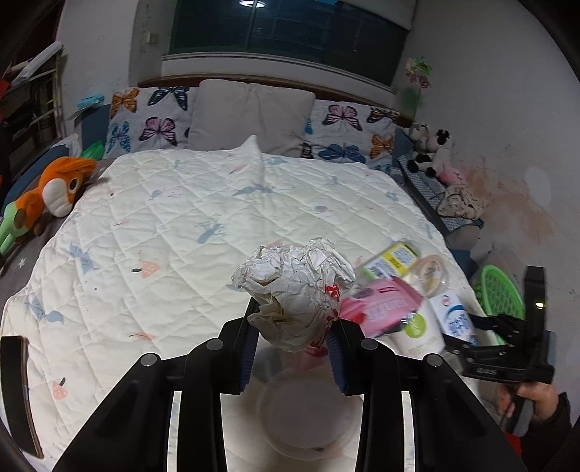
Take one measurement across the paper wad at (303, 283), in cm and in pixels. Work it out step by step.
Real size ≈ 5.3 cm
Opposite edges: (257, 328), (336, 252)
Size in the image = √((336 − 257)² + (328 − 252)²) = 110 px
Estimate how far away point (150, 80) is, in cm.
101.8
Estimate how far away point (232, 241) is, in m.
0.300
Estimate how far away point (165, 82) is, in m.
0.925
